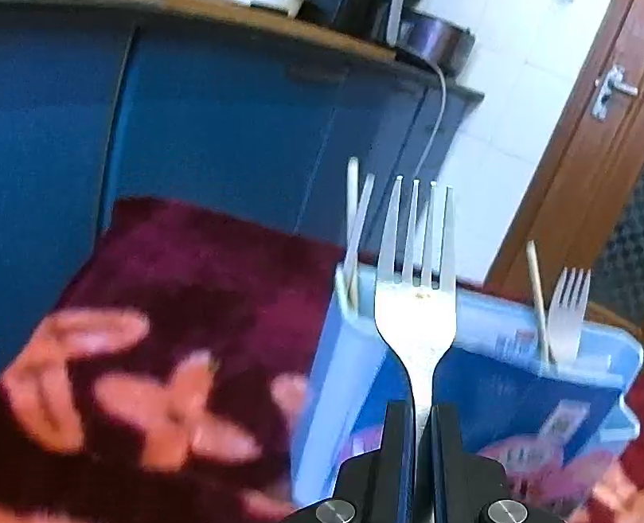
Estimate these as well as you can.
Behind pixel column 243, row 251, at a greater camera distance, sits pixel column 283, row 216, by 48.5 cm.
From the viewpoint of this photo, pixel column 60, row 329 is 28.8 cm away.
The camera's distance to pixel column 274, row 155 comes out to 82.1 cm.
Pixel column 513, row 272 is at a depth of 151.4 cm.
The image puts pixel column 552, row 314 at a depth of 25.6 cm.
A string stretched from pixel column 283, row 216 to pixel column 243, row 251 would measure 49.1 cm.
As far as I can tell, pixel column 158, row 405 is 27.2 cm from the camera.
